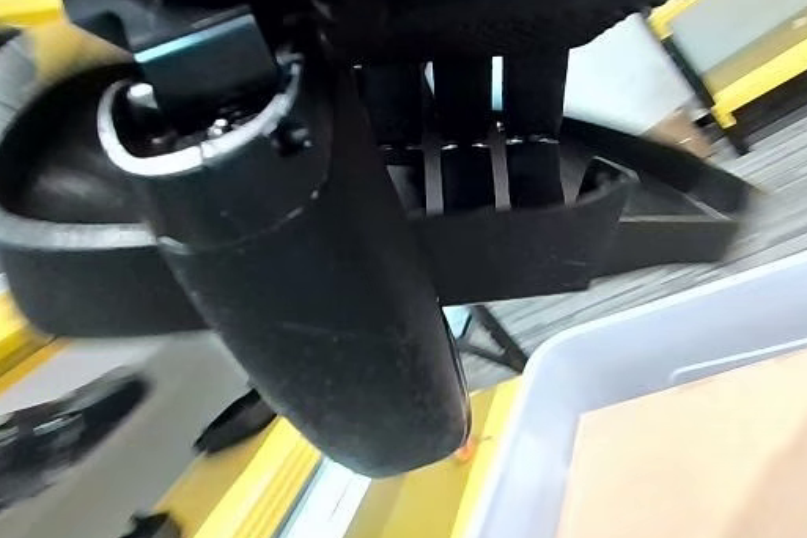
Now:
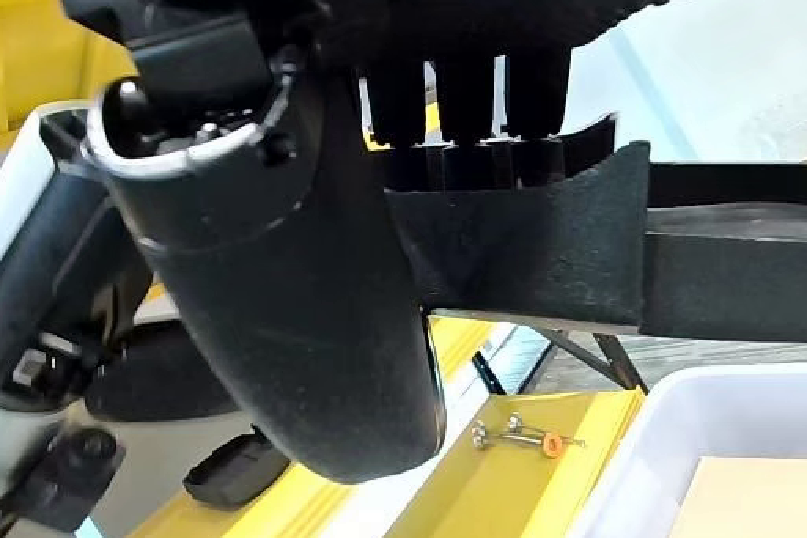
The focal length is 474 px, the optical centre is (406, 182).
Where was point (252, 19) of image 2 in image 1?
on the gripper
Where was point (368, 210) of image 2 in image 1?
on the gripper
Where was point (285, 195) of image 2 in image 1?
on the gripper
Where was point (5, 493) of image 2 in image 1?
out of view
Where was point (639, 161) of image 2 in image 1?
on the gripper
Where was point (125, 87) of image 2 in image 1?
on the gripper
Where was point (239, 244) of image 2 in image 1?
on the gripper
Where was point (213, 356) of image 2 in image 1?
on the gripper
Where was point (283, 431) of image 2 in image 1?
on the gripper
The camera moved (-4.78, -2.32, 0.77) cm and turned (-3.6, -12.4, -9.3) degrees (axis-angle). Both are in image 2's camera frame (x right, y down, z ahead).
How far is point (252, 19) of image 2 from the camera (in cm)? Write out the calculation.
In image 1: it moves with the camera, so can't triangulate
Depth ≈ 5.8 cm
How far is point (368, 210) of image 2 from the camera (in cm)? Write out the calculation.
In image 1: it moves with the camera, so can't triangulate
Depth ≈ 6.8 cm
